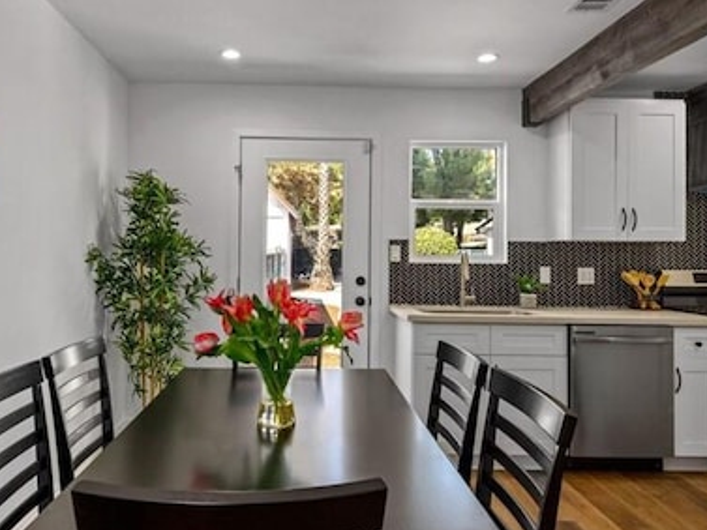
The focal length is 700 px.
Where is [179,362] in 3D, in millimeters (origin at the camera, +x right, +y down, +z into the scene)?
(-1051, 585, 4136)

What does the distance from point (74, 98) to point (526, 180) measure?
2.98 m

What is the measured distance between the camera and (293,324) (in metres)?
1.74

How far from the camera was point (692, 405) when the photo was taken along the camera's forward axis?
420 centimetres

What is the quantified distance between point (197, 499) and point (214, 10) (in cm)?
280

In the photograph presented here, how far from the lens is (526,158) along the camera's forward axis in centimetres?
489

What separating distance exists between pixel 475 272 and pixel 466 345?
81 cm

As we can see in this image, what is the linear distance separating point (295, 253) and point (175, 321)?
101cm

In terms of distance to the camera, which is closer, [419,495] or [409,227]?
[419,495]

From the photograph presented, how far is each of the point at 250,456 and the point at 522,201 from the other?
3.68m

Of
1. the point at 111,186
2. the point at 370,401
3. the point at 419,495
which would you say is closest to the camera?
the point at 419,495

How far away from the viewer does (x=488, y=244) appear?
4.94m

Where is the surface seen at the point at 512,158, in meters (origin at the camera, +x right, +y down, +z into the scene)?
(1.10, -0.74, 4.89)

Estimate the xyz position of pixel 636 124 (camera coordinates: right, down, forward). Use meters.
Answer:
(1.78, -0.89, 4.51)

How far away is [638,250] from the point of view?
4.88 m

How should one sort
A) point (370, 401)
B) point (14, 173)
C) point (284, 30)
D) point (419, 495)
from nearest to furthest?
point (419, 495)
point (370, 401)
point (14, 173)
point (284, 30)

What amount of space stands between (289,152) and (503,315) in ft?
5.87

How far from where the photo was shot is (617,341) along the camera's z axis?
4172 mm

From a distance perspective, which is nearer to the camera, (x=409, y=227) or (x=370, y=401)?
(x=370, y=401)

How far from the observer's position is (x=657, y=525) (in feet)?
11.2

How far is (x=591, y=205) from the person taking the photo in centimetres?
452

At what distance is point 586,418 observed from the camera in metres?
4.16
